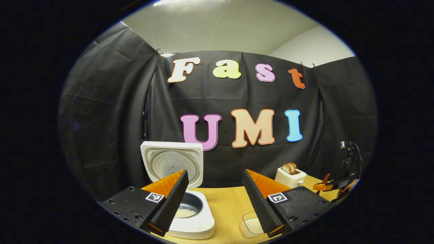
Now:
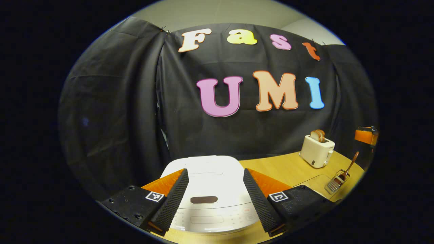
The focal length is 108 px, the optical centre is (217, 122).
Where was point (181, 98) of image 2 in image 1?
[165, 130]
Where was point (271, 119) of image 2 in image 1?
[247, 153]
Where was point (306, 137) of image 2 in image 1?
[279, 169]
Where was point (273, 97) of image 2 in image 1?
[249, 134]
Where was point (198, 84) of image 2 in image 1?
[181, 118]
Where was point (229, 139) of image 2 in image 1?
[206, 169]
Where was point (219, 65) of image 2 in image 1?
[201, 102]
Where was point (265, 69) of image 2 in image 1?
[244, 107]
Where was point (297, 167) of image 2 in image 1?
hidden
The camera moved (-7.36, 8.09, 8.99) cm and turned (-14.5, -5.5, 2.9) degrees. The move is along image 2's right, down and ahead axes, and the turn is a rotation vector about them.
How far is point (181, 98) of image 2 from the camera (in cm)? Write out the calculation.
Match in image 1: (165, 130)
Lens distortion: too large to triangulate
Estimated depth ≈ 73.2 cm
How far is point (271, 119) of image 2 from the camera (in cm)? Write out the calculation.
Match in image 1: (247, 153)
Lens distortion: too large to triangulate
Estimated depth ≈ 69.6 cm
